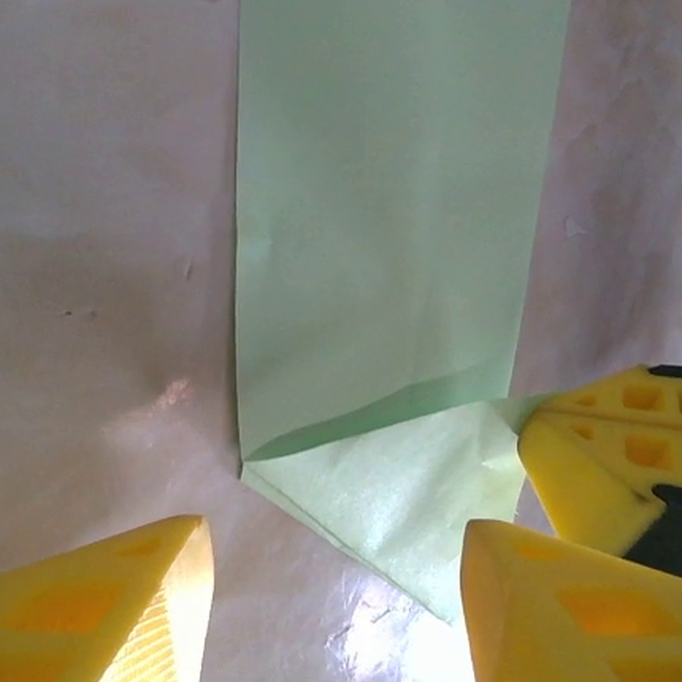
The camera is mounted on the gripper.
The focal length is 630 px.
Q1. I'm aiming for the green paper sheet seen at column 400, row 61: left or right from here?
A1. Right, no doubt.

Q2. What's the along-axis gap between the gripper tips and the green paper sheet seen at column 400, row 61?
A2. 6.0 centimetres forward.

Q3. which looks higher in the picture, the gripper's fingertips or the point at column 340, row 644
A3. The gripper's fingertips are higher in the picture.

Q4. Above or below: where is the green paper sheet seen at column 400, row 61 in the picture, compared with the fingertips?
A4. In the picture, the green paper sheet seen at column 400, row 61 is above the fingertips.

